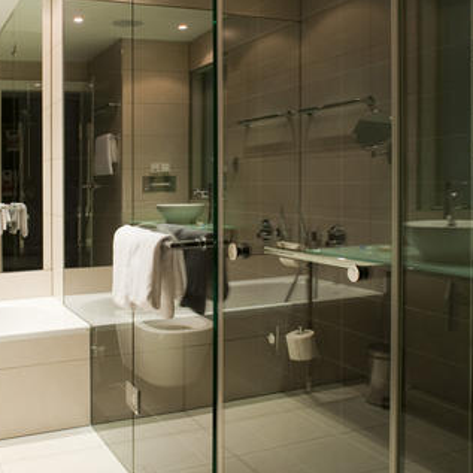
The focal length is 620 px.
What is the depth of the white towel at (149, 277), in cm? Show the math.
Opposite edges: (146, 227), (146, 313)
Actual span ≈ 30.8 cm
Span in pixels = 313 - 227 = 86 px
Distance = focal length * actual span / span in pixels = 620 * 30.8 / 86 = 222.0 cm
